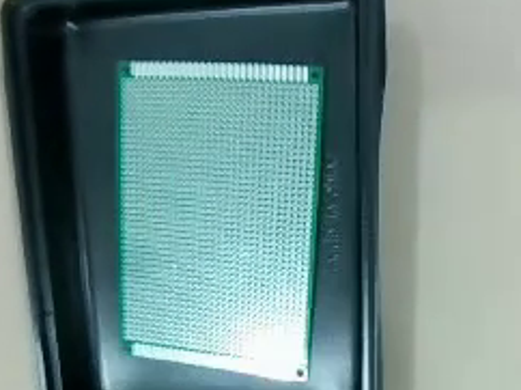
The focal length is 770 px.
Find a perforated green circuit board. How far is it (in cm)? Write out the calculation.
Position in the image: (218, 207)
Edge pixels: (212, 367), (221, 63)
Size in the image = sqrt((221 - 212)^2 + (367 - 63)^2) = 304 px
True size: about 12.0 cm
Distance from the camera = focal length * true size / size in the image = 770 * 12.0 / 304 = 30.4 cm
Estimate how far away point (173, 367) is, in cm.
31.8
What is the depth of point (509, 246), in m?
0.266
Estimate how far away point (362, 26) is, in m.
0.229
